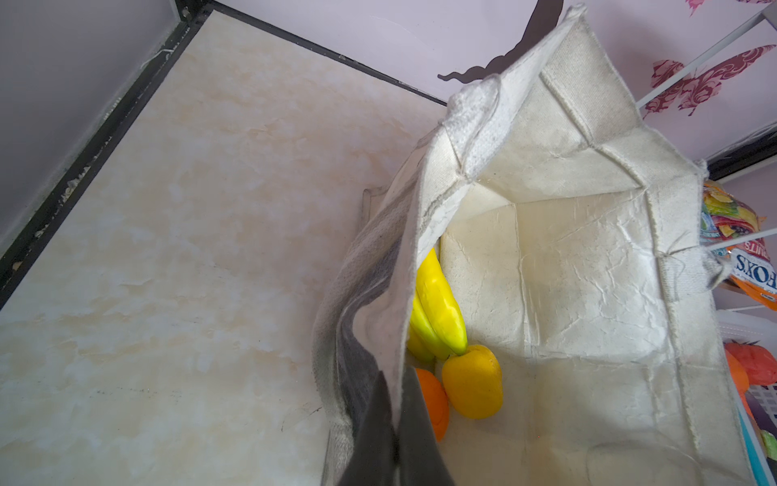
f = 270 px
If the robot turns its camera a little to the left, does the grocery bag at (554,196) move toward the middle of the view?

No.

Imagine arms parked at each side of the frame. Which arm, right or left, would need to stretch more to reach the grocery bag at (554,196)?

Left.

